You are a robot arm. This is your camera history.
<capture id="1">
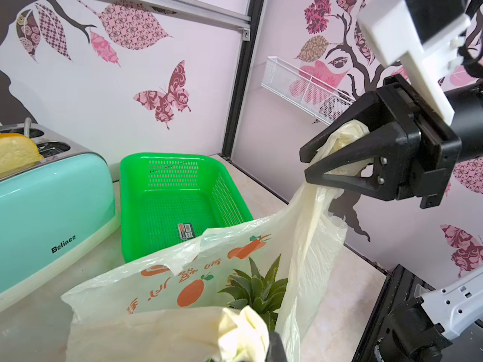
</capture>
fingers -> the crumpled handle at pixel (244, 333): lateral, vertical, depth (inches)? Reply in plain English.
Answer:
The crumpled handle at pixel (244, 333) is 0.2 in to the left, 0.8 in up and 0.3 in back.
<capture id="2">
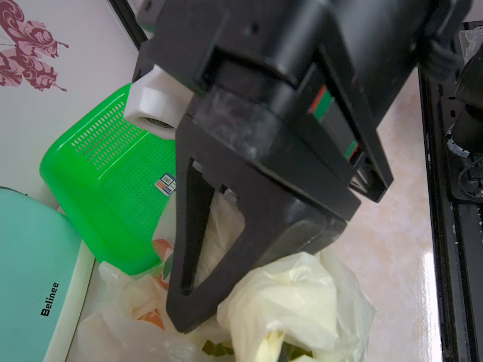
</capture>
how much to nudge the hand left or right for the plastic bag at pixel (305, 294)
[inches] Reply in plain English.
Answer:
Looks like 0.6 in to the right.
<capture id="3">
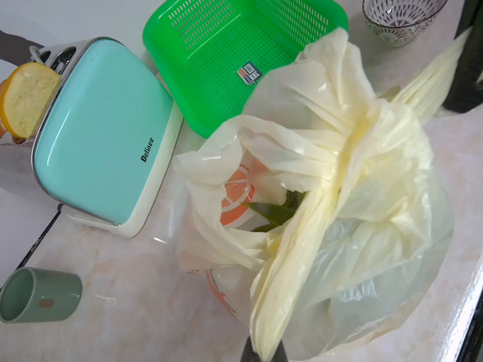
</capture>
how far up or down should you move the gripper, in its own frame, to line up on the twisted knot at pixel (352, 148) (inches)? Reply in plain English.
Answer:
Moving 2.5 in up aligns it.
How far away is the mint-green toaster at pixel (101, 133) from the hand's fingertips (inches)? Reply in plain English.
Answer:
Close to 15.1 in.
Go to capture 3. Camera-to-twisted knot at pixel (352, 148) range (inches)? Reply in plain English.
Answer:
It's about 4.0 in away.
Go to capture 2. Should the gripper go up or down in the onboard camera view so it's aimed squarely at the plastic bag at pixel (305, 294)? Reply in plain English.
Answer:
Shift up.
